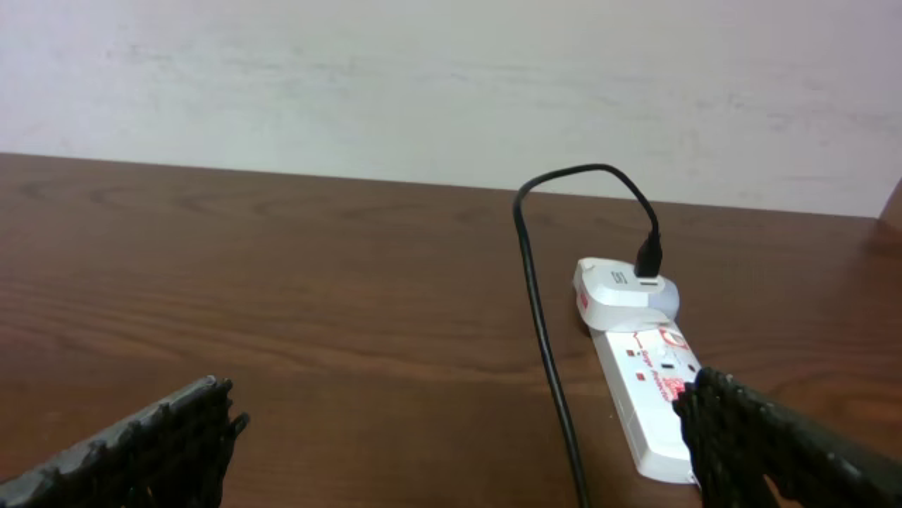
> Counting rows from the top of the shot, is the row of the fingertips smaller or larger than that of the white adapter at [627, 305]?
The row number is larger for the fingertips.
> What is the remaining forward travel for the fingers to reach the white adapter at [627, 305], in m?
Around 0.212 m forward.
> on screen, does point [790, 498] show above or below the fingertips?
Point [790, 498] appears below the fingertips in the frame.
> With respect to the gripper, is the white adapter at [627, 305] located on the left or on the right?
Right, as far as I can tell.
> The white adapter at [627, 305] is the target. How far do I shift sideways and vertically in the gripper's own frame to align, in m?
Shift 0.129 m right and 0.100 m down.
